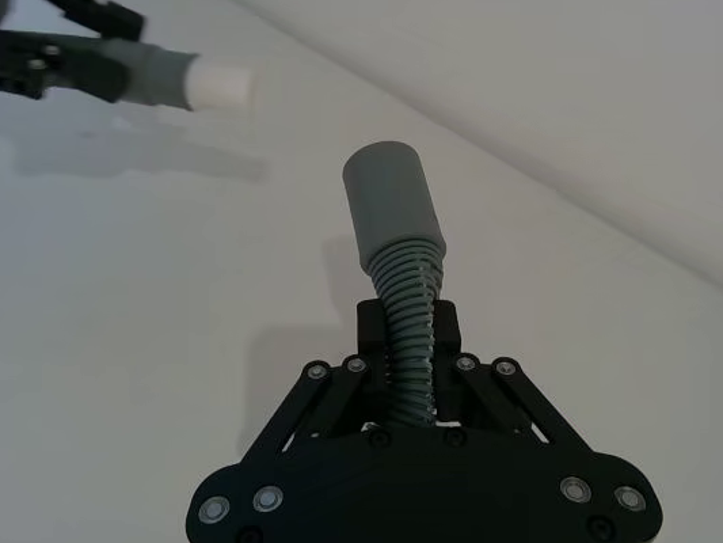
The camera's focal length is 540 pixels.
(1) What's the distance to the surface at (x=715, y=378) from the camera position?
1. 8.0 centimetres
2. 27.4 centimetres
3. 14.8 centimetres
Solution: 2
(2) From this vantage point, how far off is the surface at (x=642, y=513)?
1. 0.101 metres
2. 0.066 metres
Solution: 1
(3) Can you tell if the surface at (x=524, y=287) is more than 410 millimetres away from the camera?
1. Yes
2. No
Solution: 2
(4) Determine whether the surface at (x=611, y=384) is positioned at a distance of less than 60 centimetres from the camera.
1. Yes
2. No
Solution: 1
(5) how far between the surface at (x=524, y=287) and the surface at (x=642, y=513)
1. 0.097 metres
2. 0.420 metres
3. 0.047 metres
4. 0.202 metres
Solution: 4
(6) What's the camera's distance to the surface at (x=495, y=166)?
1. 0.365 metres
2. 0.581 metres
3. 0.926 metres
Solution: 1
